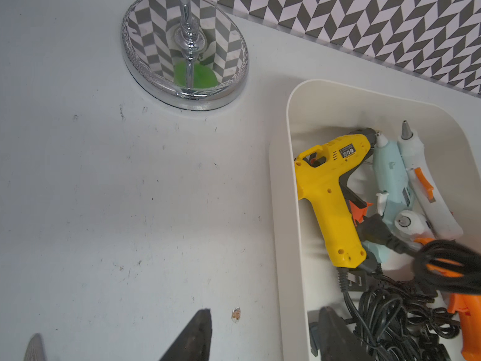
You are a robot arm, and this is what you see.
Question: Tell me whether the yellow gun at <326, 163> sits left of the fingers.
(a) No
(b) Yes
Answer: (a) No

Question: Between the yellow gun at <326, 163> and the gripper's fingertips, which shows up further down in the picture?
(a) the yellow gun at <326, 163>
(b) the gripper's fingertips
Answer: (b) the gripper's fingertips

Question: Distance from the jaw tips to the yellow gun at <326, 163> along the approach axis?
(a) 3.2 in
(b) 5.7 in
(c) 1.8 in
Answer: (b) 5.7 in

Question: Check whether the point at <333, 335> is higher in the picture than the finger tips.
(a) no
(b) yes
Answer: (a) no

